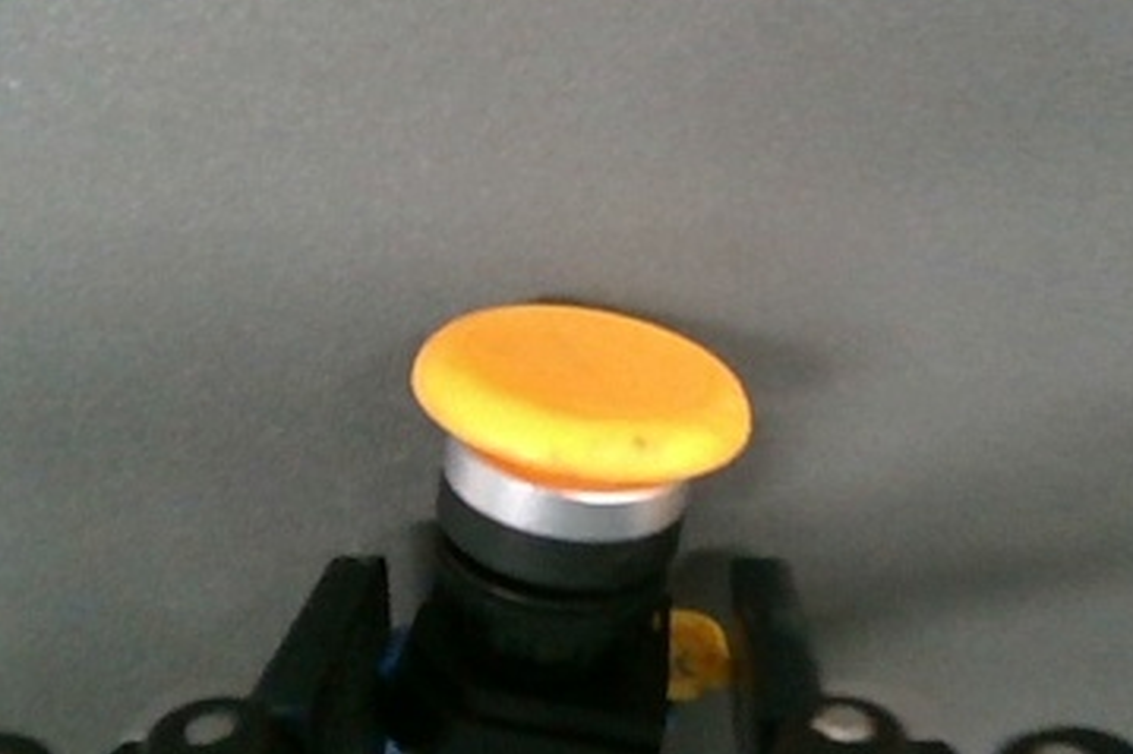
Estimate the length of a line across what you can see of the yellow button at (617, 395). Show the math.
True span ≈ 3.8 cm
Endpoints: (418, 395), (746, 395)
Span in pixels = 746 − 418 = 328 px
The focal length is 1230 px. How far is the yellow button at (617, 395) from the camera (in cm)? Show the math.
Distance from the camera = focal length × true span ÷ span in pixels = 1230 × 3.8 ÷ 328 = 14.2 cm
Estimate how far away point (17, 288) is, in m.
0.164
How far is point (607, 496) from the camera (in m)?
0.134
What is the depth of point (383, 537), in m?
0.169
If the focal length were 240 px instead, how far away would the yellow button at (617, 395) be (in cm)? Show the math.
Distance from the camera = focal length × true span ÷ span in pixels = 240 × 3.8 ÷ 328 = 2.8 cm
